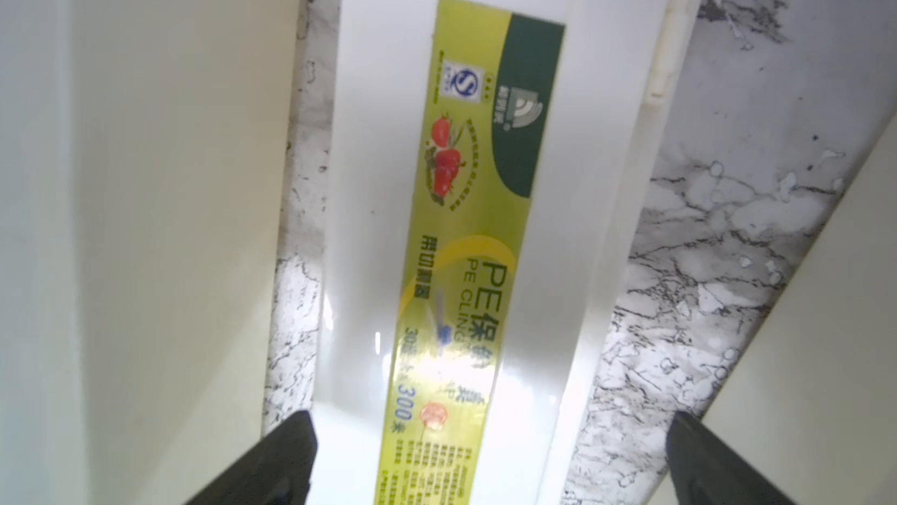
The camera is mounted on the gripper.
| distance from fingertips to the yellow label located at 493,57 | 8.7 cm. |
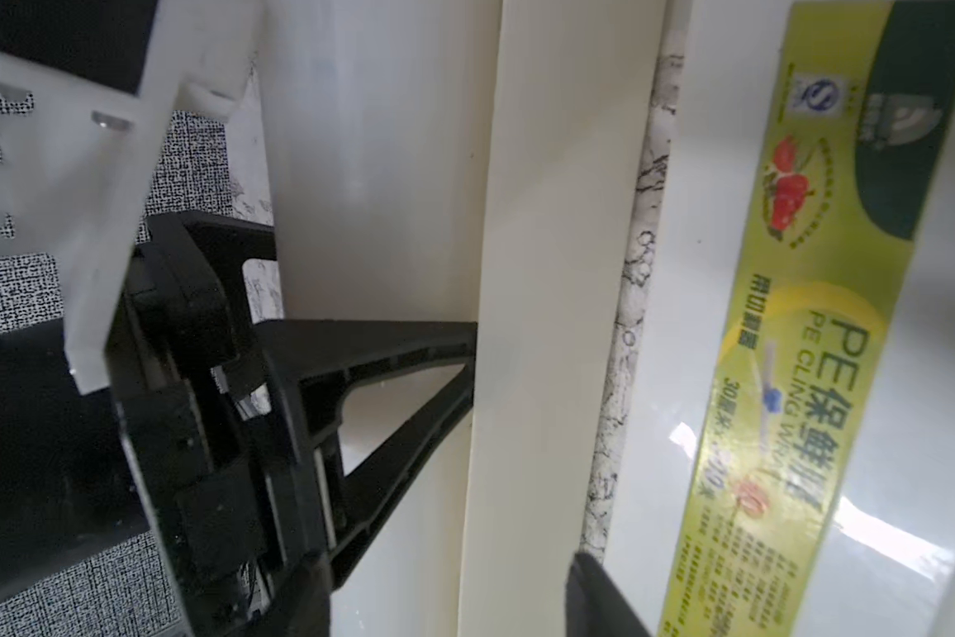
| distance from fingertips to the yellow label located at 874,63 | 11.8 cm. |
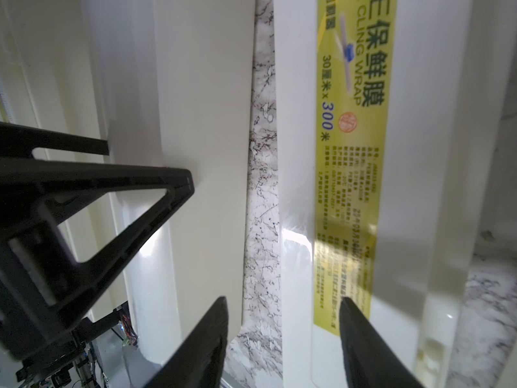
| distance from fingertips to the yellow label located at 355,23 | 11.5 cm. |
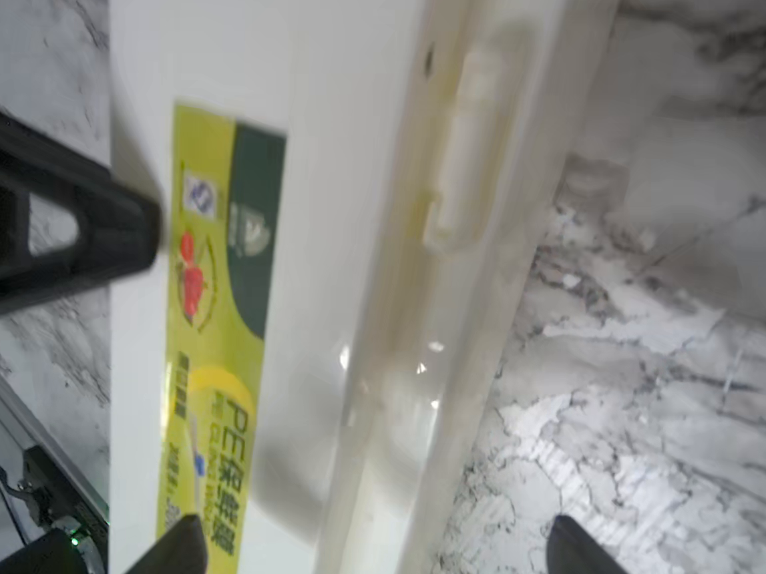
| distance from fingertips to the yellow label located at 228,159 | 8.3 cm. |
